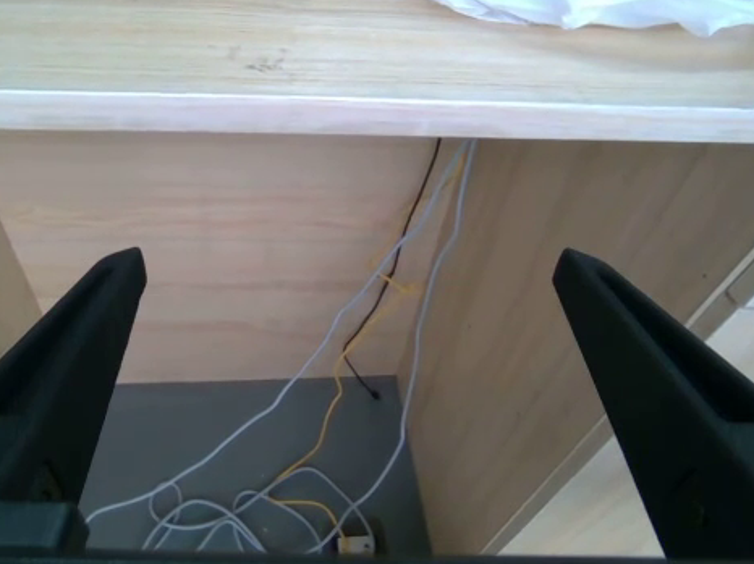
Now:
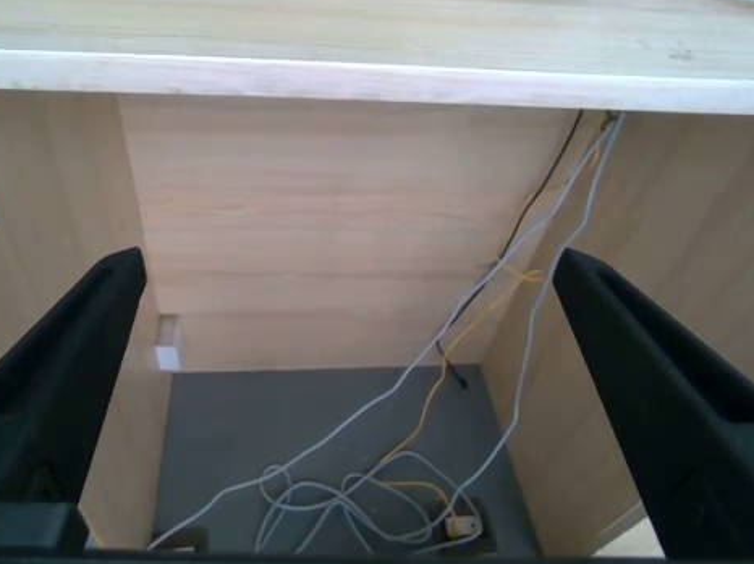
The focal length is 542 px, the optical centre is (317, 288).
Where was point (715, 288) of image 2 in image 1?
[548, 307]
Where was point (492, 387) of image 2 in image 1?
[403, 401]
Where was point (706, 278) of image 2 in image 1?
[542, 296]
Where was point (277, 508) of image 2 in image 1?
[162, 527]
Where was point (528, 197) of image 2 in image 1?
[409, 207]
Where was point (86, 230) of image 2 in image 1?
out of view
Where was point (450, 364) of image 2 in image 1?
[357, 375]
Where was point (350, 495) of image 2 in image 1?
[240, 514]
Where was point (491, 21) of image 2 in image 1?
[44, 31]
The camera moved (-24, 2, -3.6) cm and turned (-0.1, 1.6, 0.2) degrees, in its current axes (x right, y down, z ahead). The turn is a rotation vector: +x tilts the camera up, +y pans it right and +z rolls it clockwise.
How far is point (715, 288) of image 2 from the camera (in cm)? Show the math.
Same point in image 1: (548, 307)
Lens distortion: small
Without the rotation = (548, 307) rotated by (0.1, -1.6, -0.2) degrees = (530, 305)
Disparity in x = 530 - 715 = -185 px
Pixels from centre = 530 - 317 = 213 px
Depth = (focal length * move right - pixels from centre * move ahead) / disparity = (542 * (-24) - 213 * (-3.6)) / (-185) = (-13008 - (-766.8)) / (-185) = -12241.2 / (-185) = 66.2 cm
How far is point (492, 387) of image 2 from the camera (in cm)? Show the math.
Same point in image 1: (403, 401)
Lens distortion: small
Without the rotation = (403, 401) rotated by (0.1, -1.6, -0.2) degrees = (388, 399)
Disparity in x = 388 - 492 = -104 px
Pixels from centre = 388 - 317 = 71 px
Depth = (focal length * move right - pixels from centre * move ahead) / disparity = (542 * (-24) - 71 * (-3.6)) / (-104) = (-13008 - (-255.6)) / (-104) = -12752.4 / (-104) = 122.6 cm
